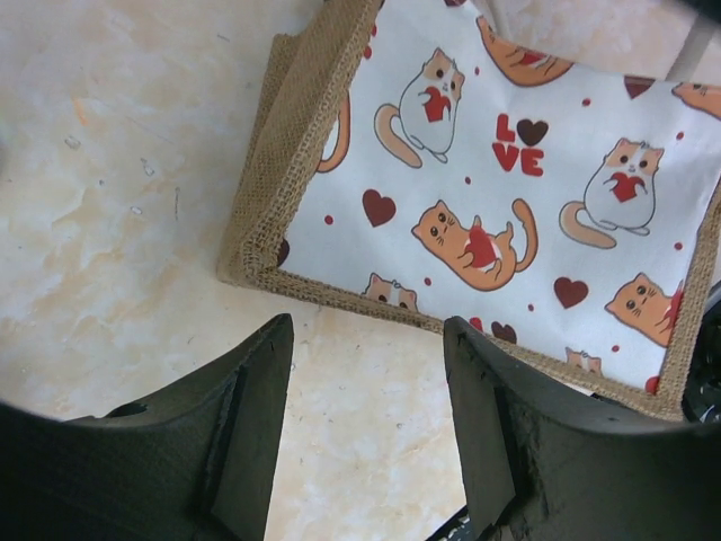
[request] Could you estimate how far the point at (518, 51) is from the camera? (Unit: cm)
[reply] roughly 21.1 cm
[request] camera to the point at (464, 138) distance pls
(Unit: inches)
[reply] roughly 7.6 in
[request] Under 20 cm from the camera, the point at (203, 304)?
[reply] no
